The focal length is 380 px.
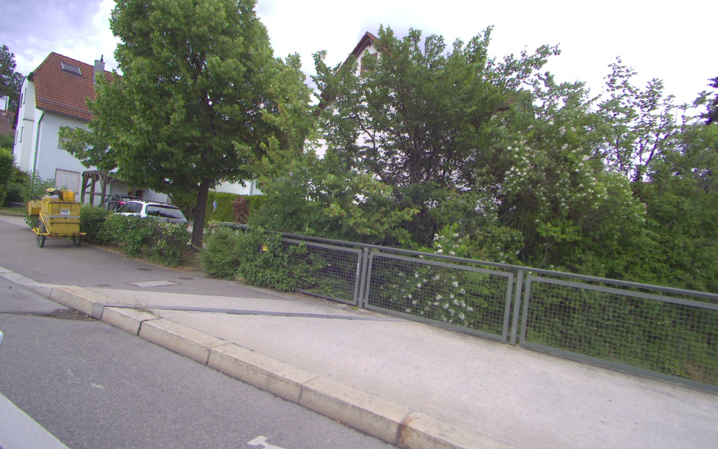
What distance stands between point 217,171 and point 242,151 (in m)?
4.01

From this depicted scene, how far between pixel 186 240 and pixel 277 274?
10.2 ft

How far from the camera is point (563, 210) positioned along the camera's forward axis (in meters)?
7.77

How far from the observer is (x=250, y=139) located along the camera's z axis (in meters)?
10.1

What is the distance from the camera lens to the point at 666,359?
8956mm

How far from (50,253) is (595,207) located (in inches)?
490

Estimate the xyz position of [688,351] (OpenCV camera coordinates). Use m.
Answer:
(8.42, 3.12, 9.59)

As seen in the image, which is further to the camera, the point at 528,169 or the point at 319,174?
the point at 319,174

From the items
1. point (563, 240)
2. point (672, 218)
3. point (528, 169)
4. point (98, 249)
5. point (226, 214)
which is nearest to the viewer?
point (528, 169)

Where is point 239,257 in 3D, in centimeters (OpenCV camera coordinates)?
(-252, 68, 798)

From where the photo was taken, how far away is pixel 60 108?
79.7 ft

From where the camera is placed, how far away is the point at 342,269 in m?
7.16

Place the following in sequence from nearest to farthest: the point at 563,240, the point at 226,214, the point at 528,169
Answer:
the point at 528,169
the point at 563,240
the point at 226,214

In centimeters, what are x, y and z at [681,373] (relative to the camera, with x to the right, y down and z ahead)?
(747, 332, 868)

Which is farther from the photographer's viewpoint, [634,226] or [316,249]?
[634,226]

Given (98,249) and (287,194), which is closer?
(287,194)

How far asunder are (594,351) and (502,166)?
4513 mm

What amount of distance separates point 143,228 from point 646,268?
12.1 metres

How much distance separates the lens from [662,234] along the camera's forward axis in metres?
8.69

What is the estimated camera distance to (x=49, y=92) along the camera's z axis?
2551 cm

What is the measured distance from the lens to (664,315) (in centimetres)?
890

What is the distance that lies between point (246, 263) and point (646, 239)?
862 centimetres

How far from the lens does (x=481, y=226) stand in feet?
30.7
